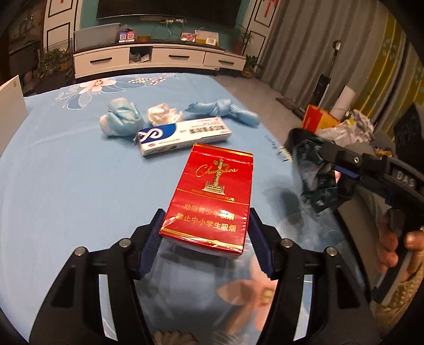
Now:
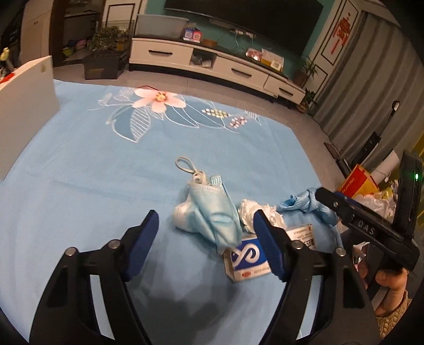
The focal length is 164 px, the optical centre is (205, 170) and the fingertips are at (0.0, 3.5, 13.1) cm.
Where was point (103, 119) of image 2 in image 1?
[60, 106]
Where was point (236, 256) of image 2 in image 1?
[142, 135]
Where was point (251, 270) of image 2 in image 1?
[156, 143]
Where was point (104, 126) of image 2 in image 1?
[61, 108]
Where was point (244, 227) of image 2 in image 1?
[152, 123]
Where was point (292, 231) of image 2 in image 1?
[194, 120]
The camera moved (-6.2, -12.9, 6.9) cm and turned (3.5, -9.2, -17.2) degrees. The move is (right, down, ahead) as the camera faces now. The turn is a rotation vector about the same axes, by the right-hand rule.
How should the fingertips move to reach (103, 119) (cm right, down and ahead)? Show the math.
Same point in image 1: (60, 106)
Lens distortion: too large to triangulate
Depth ≈ 22.2 cm
Right of the camera ≈ -16.8 cm
Down from the camera ≈ -8.5 cm
From the fingertips = (right, down, depth) - fingertips = (-16.8, -8.5, 22.2) - (0.0, 3.5, 13.1) = (-16.8, -12.0, 9.1) cm
Between the fingers? no
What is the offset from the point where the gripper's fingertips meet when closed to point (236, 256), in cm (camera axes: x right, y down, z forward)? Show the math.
Same point in image 1: (142, 135)
Lens distortion: too large to triangulate
Depth ≈ 13.5 cm
Right of the camera ≈ 2.9 cm
Down from the camera ≈ 7.9 cm
From the fingertips = (right, down, depth) - fingertips = (2.9, 7.9, 13.5) - (0.0, 3.5, 13.1) = (2.9, 4.4, 0.4) cm
Between the fingers? no
